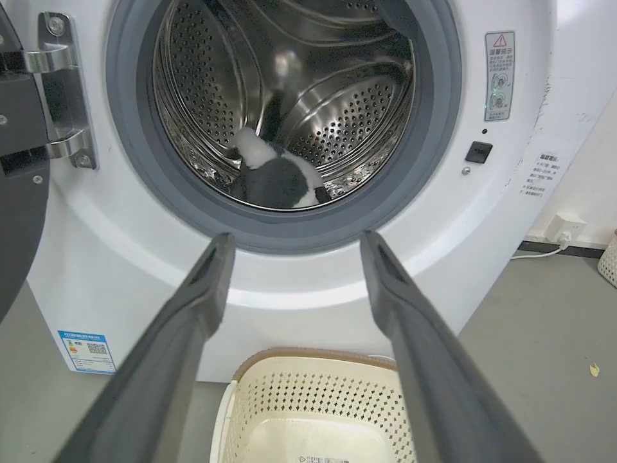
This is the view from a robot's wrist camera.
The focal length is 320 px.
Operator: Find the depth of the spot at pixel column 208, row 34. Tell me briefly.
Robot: Its depth is about 57.9 cm.
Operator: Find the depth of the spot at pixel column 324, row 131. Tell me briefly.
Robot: Its depth is about 69.8 cm.
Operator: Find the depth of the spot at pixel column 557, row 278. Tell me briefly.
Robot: Its depth is about 100.5 cm.
